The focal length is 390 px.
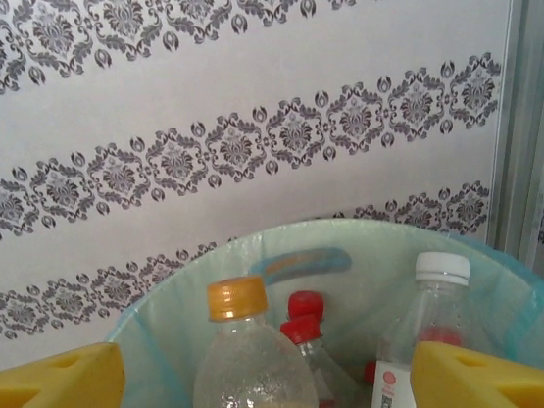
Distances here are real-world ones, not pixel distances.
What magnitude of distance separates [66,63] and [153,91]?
7.4 cm

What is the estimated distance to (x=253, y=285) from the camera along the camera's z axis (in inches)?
7.46

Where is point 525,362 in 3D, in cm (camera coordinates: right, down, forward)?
(13.5, 8.4, 20.3)

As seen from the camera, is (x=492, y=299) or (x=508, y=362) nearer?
(x=508, y=362)

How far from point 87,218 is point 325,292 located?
0.834 feet

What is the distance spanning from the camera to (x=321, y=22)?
333mm

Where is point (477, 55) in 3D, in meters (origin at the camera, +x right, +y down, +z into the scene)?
(0.189, -0.136, 0.359)

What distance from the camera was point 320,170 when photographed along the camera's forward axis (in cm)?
39.9

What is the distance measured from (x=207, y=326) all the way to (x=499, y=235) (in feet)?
1.133

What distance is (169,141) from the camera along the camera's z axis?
0.368 meters

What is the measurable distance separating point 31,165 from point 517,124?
0.469 metres

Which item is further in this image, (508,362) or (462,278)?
(462,278)

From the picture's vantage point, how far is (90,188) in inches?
15.01

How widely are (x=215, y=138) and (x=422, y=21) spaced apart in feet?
0.695

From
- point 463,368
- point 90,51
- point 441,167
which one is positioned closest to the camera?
point 463,368

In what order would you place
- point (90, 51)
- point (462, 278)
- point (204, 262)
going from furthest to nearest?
point (90, 51) → point (204, 262) → point (462, 278)

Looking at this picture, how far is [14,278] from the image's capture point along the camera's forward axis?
0.420 meters

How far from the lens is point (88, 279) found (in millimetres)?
432

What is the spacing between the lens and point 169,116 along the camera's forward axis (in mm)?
357

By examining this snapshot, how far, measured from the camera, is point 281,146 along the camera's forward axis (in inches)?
15.07

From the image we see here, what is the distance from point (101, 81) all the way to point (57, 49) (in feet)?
0.134

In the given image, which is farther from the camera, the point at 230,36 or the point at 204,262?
the point at 230,36

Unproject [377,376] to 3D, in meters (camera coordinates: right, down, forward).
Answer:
(0.062, 0.101, 0.223)
